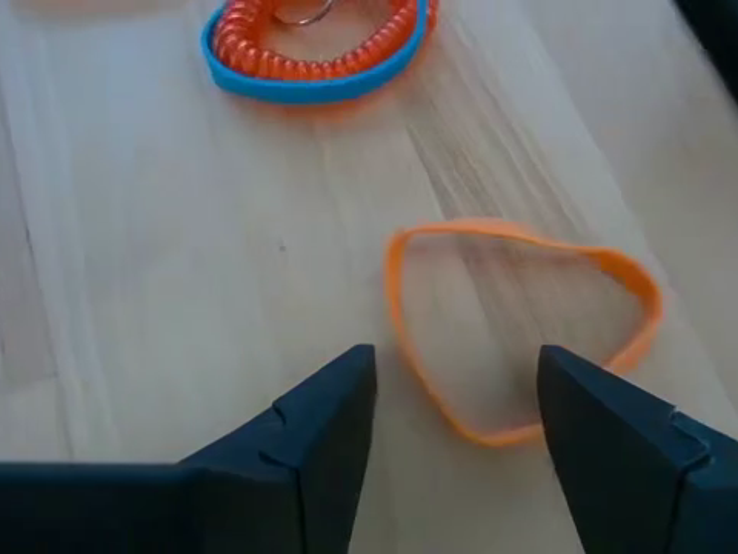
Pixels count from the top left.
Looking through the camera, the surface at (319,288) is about 5 inches away.
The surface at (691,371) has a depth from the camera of 4 inches.
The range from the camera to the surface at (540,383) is 4 inches.
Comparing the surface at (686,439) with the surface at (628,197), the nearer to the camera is the surface at (686,439).
